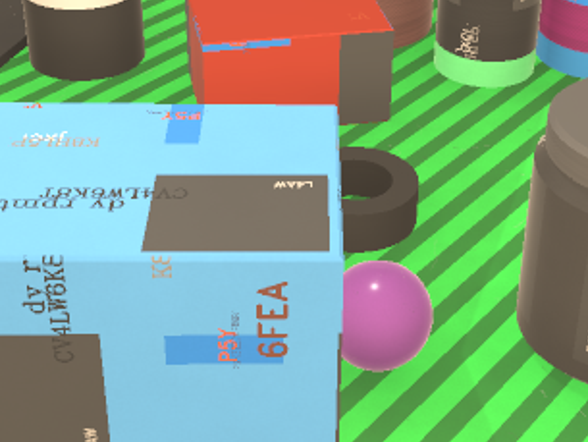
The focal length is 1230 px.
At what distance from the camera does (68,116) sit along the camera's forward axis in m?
0.284

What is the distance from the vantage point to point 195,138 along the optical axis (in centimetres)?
27.7

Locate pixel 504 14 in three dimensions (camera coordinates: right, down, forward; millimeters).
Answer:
(106, -104, 612)

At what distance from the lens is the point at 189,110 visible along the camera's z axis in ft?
0.941

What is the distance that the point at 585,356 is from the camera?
43.3 cm

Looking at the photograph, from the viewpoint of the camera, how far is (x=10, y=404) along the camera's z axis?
0.260m

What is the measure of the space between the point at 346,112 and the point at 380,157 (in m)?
0.063

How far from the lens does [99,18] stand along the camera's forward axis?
0.623 meters

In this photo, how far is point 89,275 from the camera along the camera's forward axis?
0.242 m

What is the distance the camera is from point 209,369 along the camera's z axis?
0.836ft

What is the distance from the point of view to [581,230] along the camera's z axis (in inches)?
16.11

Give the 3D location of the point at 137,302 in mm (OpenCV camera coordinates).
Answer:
(-30, 16, 245)

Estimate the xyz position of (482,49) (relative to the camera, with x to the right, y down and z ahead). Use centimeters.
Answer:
(9.7, -8.8, 62.4)
